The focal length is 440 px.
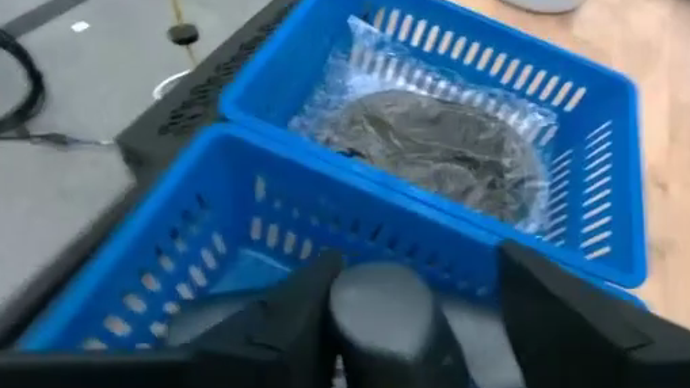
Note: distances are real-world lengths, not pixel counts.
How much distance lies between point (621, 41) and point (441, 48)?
17.6 centimetres

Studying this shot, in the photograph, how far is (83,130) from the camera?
1.156m

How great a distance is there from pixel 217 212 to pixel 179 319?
3.5 centimetres

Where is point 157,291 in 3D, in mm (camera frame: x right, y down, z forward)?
(-55, 28, 134)

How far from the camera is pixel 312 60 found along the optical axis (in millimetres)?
187

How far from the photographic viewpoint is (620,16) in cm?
31.1

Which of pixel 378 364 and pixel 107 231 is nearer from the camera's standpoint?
pixel 378 364

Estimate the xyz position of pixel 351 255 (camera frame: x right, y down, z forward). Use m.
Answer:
(0.003, 0.022, 0.156)

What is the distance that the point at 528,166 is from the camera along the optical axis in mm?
190

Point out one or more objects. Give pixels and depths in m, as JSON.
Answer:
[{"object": "small dark bottle", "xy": [381, 324], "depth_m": 0.076}]

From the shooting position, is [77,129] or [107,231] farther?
[77,129]

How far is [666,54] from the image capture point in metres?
0.295

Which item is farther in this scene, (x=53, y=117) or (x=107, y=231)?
(x=53, y=117)

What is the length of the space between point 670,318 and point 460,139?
124mm

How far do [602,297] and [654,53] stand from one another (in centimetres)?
30.5

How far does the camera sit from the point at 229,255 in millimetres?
164

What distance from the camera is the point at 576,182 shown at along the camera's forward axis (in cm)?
18.4

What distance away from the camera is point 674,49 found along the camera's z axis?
11.80 inches
